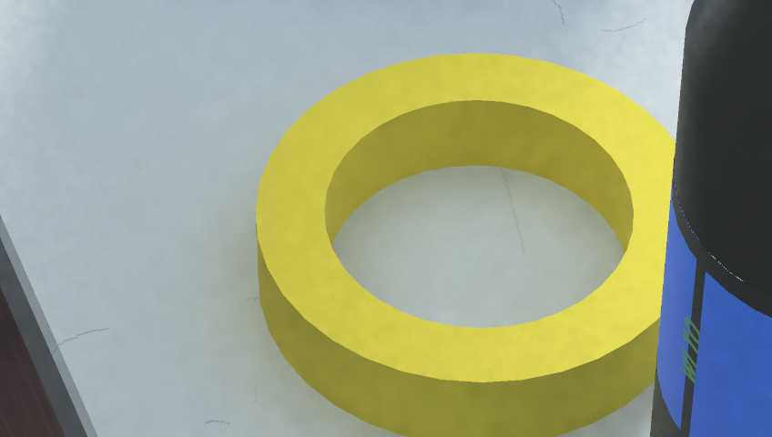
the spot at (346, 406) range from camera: 85.9cm
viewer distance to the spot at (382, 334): 84.6cm
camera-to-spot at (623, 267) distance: 86.0cm
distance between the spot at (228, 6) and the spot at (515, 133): 9.7cm
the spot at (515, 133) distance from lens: 90.5cm
